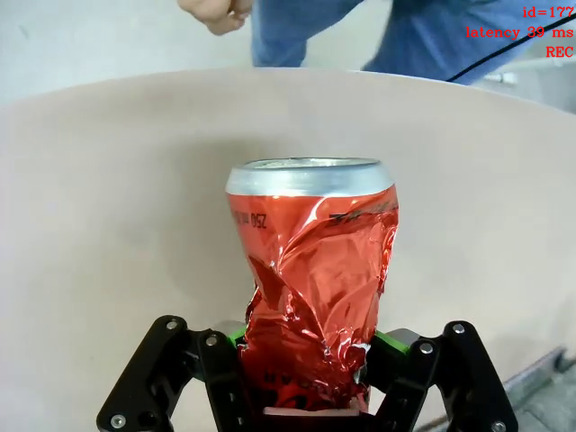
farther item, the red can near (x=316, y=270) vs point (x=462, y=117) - point (x=462, y=117)
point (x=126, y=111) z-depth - 15.3 cm
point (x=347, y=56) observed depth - 97.1 cm
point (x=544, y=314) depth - 27.5 cm
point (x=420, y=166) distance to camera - 19.8 cm
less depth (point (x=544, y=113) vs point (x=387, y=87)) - point (x=387, y=87)
